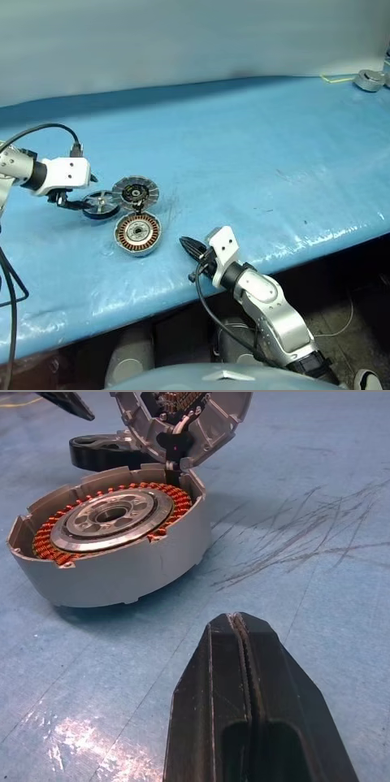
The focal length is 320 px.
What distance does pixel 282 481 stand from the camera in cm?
22.5

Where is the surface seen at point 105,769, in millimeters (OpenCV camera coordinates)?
(-28, 59, 102)

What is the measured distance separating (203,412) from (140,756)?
0.154 metres

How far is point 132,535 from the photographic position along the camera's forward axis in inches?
5.77

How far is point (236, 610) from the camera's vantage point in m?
0.143

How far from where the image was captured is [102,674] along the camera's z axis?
0.431ft

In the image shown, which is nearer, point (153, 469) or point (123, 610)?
point (123, 610)

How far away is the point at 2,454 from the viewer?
0.415 meters

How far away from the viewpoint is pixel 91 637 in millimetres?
148

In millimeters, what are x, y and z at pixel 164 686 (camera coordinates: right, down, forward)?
(-12, 38, 122)

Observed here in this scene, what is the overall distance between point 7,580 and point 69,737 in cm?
12.3

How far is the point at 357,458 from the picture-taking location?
233 millimetres

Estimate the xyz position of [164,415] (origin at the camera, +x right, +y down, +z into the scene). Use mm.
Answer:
(-17, -94, 175)

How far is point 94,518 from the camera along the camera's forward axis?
0.167 metres

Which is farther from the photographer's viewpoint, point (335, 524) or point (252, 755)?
point (335, 524)

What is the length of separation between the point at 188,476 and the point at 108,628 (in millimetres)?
91

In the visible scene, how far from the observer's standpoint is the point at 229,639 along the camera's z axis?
0.079 metres

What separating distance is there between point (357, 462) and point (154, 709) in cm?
21.9

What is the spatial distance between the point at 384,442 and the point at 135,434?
0.190m

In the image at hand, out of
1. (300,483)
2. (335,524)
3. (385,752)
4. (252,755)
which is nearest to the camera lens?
(252,755)

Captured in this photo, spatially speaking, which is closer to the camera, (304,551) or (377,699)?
(377,699)

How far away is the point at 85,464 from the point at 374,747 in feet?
0.811

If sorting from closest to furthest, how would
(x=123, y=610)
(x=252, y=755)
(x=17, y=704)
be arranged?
(x=252, y=755) → (x=17, y=704) → (x=123, y=610)
